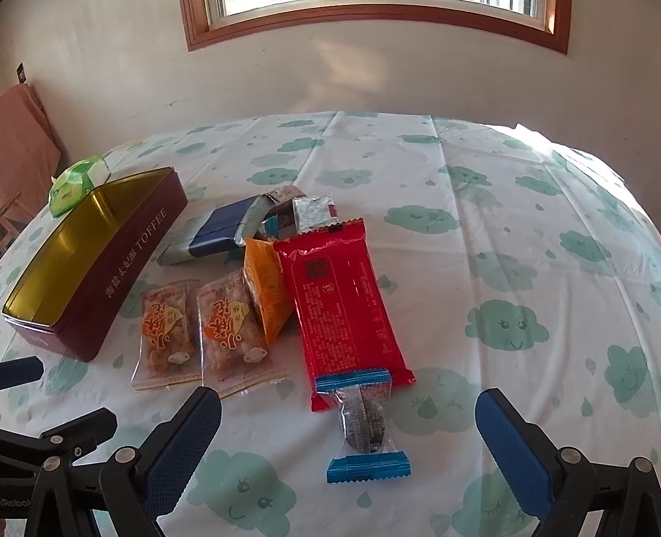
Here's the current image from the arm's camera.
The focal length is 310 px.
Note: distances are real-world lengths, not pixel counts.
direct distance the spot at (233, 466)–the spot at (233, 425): 1.0 inches
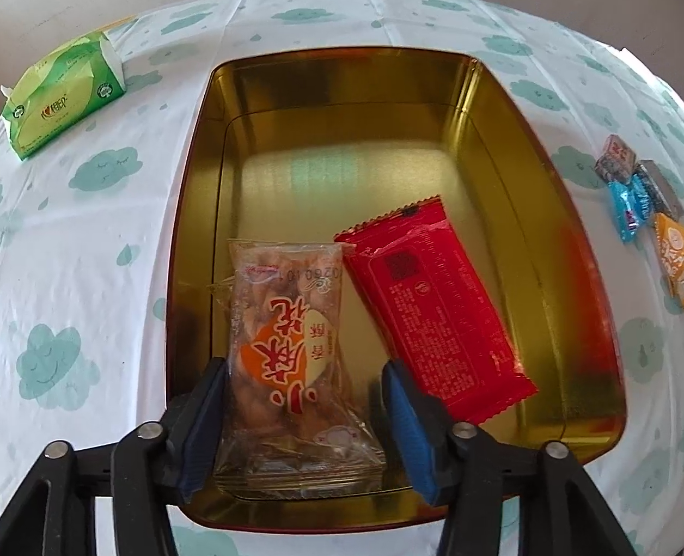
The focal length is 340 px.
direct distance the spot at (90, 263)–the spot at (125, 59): 11.2 inches
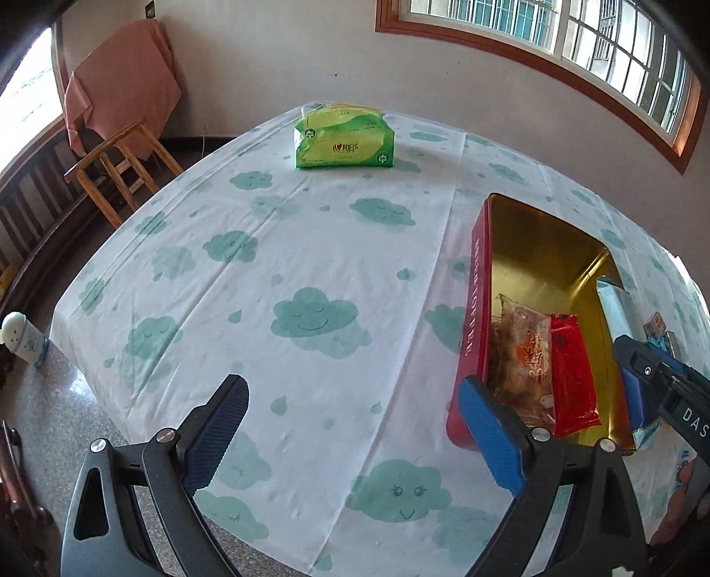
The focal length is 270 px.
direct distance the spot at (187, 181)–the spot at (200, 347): 11.7 inches
